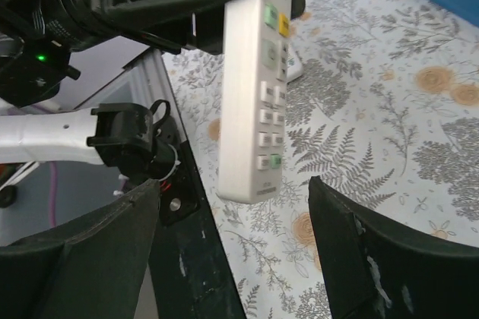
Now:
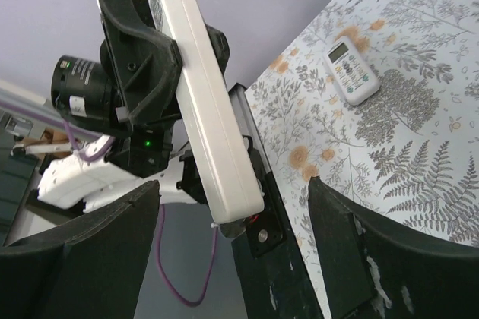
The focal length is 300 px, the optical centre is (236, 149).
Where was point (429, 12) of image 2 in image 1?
[348, 15]
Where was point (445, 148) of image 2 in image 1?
[351, 133]
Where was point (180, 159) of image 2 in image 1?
[92, 113]
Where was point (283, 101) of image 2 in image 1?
[206, 71]
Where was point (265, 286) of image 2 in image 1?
[174, 255]
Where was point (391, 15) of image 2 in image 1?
[317, 10]
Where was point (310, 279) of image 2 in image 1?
[223, 246]
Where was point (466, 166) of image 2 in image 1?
[365, 150]
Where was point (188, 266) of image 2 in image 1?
hidden
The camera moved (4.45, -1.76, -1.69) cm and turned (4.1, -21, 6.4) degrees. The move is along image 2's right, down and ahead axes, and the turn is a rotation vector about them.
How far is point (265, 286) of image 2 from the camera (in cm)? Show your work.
In image 1: (174, 255)
Lens distortion: small
Without the rotation = (174, 255) rotated by (-4.1, 21, -6.4) degrees = (299, 280)
Parallax in x = 299 − 265 = 34 px
Pixels from centre = 299 − 236 = 63 px
Depth = (focal length × move right − pixels from centre × move ahead) ÷ parallax = (300 × 4.45 − 63 × (-1.69)) ÷ 34 = (1335 − (-106.47)) ÷ 34 = 1441.47 ÷ 34 = 42.4 cm
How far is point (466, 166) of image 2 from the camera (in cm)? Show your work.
In image 1: (365, 150)
Lens distortion: small
Without the rotation = (365, 150) rotated by (-4.1, 21, -6.4) degrees = (529, 149)
Parallax in x = 529 − 466 = 63 px
Pixels from centre = 529 − 236 = 293 px
Depth = (focal length × move right − pixels from centre × move ahead) ÷ parallax = (300 × 4.45 − 293 × (-1.69)) ÷ 63 = (1335 − (-495.17)) ÷ 63 = 1830.17 ÷ 63 = 29.1 cm
